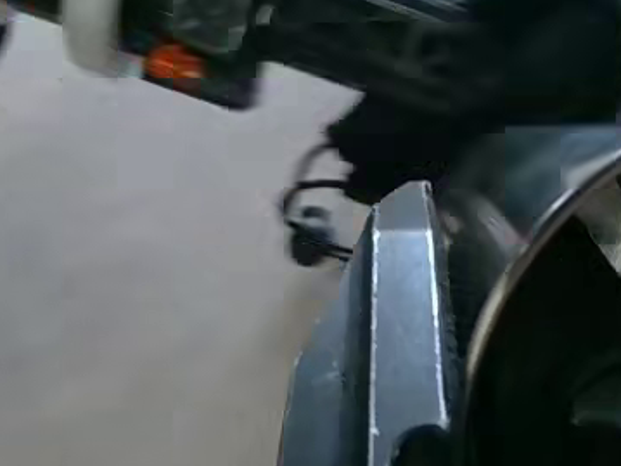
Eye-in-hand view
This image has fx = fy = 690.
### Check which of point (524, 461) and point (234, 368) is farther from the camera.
point (234, 368)

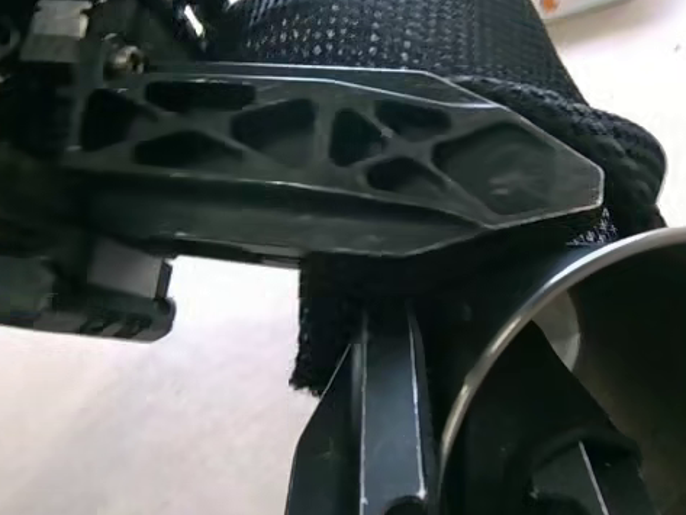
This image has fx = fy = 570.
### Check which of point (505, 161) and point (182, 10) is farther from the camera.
point (182, 10)

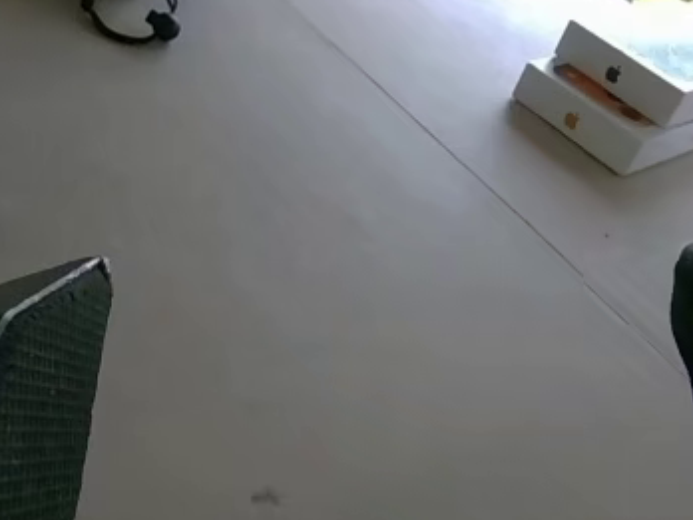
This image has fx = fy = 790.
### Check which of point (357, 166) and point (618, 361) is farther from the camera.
point (357, 166)

